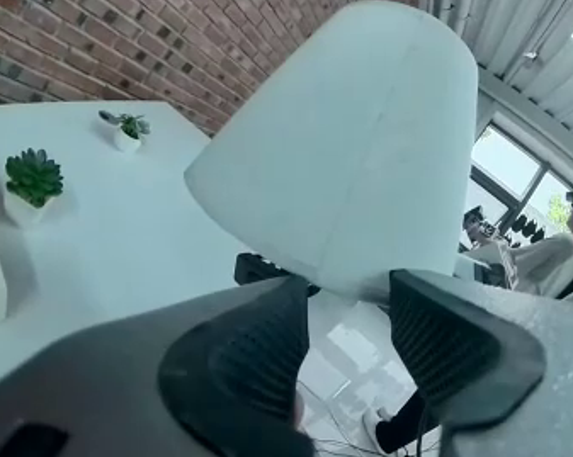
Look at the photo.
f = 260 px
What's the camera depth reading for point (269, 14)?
36 inches

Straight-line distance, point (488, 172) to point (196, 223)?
129 inches

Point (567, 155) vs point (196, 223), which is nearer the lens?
point (196, 223)

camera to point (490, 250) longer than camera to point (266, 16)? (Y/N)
N

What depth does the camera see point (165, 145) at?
28 inches

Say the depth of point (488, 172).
97 inches

